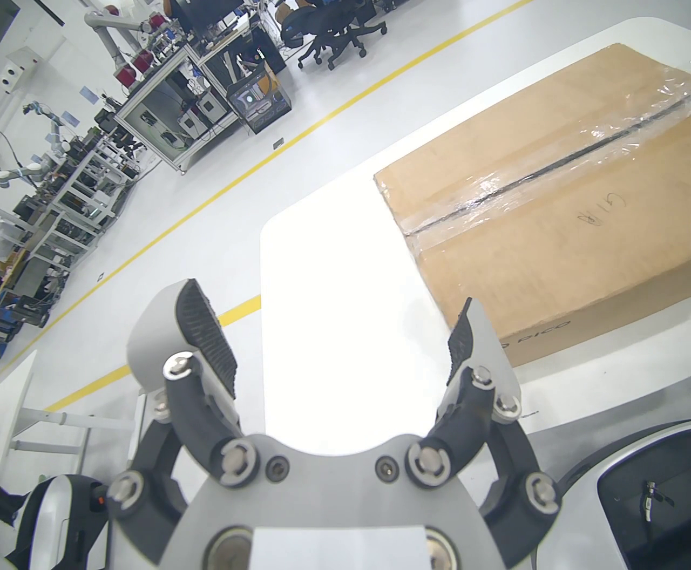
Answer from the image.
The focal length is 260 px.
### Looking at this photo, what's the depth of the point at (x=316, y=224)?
45.7 cm

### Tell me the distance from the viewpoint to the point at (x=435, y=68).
155.3 cm

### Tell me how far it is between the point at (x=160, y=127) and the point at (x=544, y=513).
365.2 cm

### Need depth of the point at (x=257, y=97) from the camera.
214.8 cm

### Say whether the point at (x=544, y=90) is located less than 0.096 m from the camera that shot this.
no

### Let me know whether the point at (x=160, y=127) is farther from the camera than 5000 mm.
no

